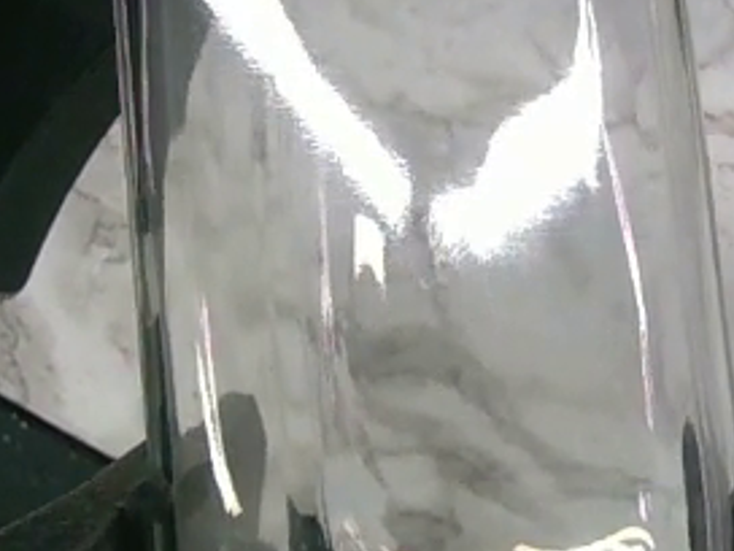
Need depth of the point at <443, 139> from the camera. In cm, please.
About 10.6 centimetres.

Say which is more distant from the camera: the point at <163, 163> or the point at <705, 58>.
The point at <705, 58>.

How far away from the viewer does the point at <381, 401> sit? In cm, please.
About 10.7 centimetres.

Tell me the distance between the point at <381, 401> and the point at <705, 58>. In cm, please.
About 29.8 centimetres.

